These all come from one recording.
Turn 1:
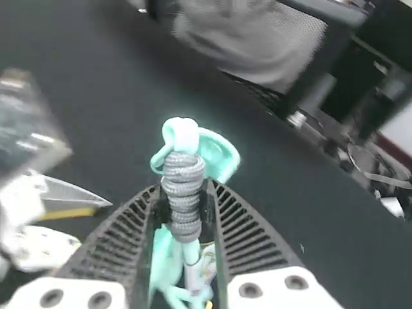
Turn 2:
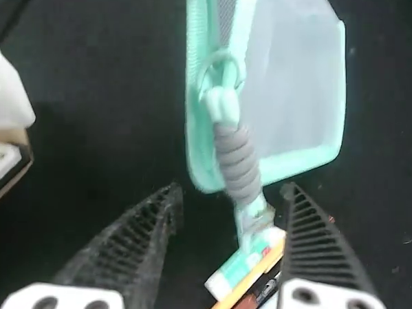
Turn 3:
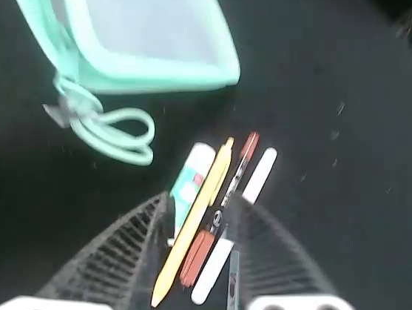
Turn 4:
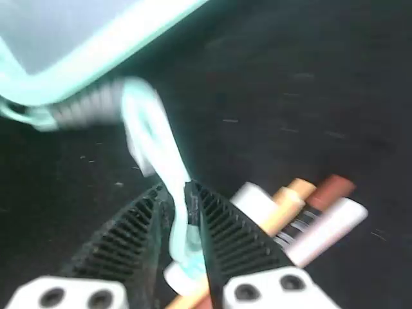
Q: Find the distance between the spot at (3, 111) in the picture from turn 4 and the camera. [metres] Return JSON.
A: {"result_m": 0.149}
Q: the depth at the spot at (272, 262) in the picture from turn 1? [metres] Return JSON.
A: {"result_m": 0.088}
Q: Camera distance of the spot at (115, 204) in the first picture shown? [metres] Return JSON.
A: {"result_m": 0.324}
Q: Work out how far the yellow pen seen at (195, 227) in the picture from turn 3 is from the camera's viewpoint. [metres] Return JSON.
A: {"result_m": 0.249}
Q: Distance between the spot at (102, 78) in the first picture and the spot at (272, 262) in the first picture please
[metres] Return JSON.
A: {"result_m": 0.403}
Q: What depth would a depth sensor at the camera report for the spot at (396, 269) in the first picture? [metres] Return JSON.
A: {"result_m": 0.375}
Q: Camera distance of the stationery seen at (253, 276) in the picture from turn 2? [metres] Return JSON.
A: {"result_m": 0.250}
